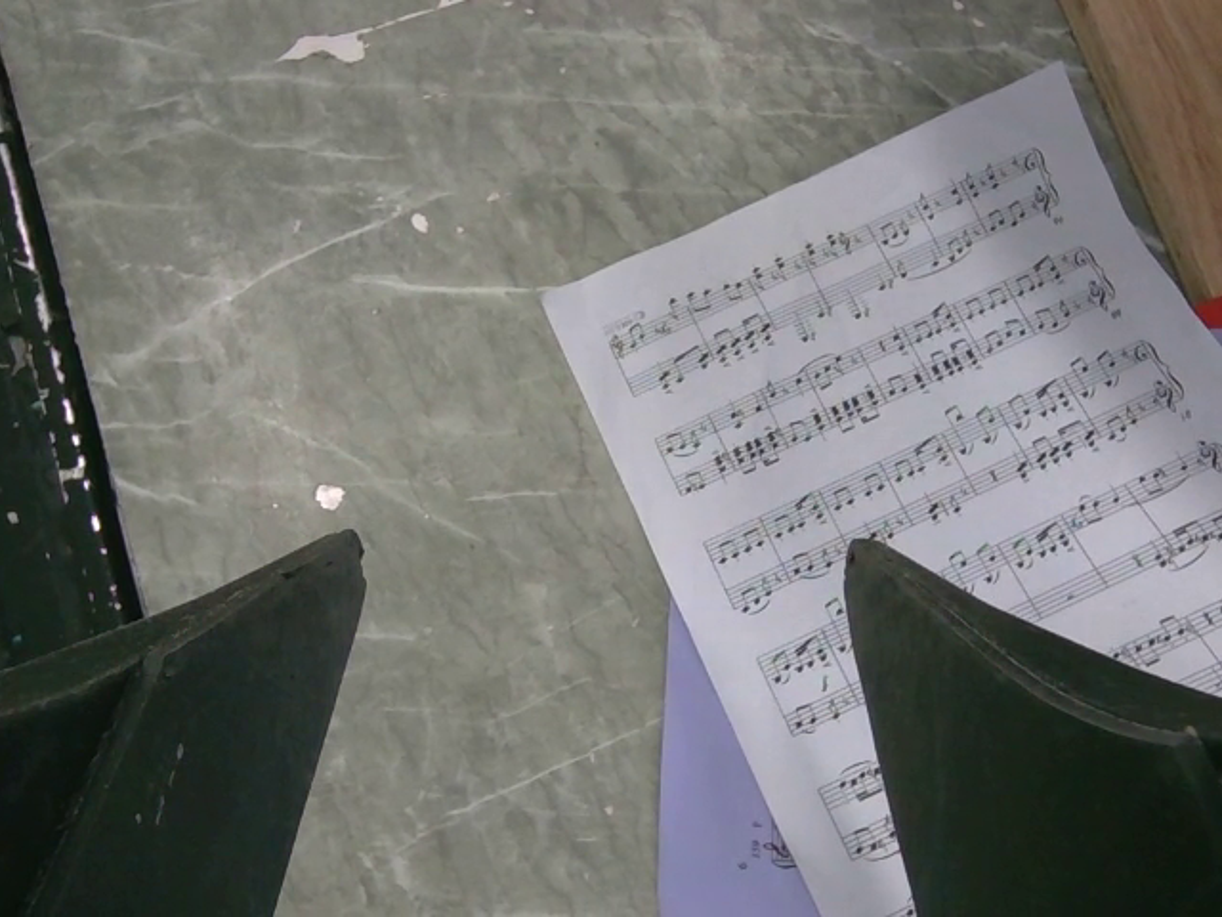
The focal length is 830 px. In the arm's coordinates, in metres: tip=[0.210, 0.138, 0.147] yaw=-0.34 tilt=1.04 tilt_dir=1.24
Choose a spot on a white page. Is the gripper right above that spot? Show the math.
White page: pixel (1169, 516)
Where the gripper would land: (616, 578)
Offset right in the image ≈ 0.185 m
Offset up in the image ≈ 0.021 m
Image right, in the arm's axes = (cos(yaw), sin(yaw)) = (cos(-0.34), sin(-0.34)) = (0.943, -0.333)
Image up, in the arm's axes = (-sin(yaw), cos(yaw)) = (0.333, 0.943)
Move = offset right × image right + offset up × image up = 0.185 × (0.943, -0.333) + 0.021 × (0.333, 0.943) = (0.181, -0.042) m
New position = tip + move = (0.210, 0.138) + (0.181, -0.042) = (0.391, 0.096) m
Length of the move = √(0.181² + (-0.042)²) = 0.186 m
Lined up (within 0.02 m)? 0.186 ≥ 0.02, so no
